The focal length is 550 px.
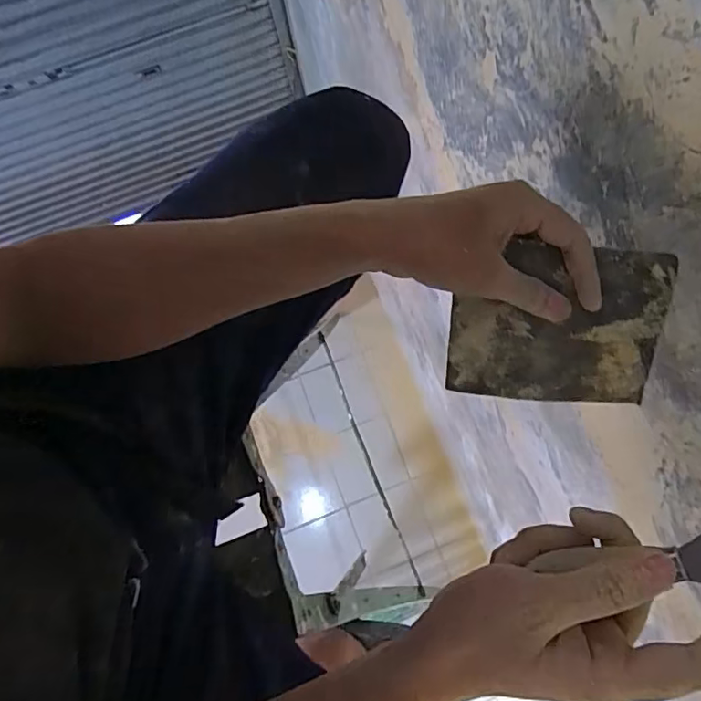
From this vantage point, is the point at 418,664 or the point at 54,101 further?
the point at 54,101

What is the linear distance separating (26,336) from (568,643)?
349 millimetres

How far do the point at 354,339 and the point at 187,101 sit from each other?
3.812ft

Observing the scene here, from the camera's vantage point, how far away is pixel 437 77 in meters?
0.68

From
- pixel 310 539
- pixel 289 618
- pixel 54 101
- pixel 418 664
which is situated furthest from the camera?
pixel 310 539

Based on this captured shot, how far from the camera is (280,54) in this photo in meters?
2.01

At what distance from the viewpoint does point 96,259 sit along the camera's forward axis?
357 millimetres

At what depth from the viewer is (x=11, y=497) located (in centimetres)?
32.9

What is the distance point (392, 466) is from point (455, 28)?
6.809 feet

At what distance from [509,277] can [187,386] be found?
0.25 metres

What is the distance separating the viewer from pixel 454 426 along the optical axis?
1744mm

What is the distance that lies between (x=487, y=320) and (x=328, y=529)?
225.2 centimetres

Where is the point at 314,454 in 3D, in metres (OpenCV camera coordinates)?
(-0.153, 0.466, 2.548)

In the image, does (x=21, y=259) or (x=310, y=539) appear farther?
(x=310, y=539)

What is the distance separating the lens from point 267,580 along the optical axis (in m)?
0.54

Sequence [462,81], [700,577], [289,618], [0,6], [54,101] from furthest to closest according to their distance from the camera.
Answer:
[54,101]
[0,6]
[462,81]
[289,618]
[700,577]

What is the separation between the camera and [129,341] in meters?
0.37

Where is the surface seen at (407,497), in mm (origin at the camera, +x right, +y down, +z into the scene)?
(255, 633, 2391)

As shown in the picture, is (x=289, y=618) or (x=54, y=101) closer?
(x=289, y=618)

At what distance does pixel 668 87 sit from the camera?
11.55 inches

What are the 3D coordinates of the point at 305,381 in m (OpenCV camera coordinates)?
(-0.194, 0.138, 2.521)

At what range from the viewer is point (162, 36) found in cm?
183.2

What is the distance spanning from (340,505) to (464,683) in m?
2.27
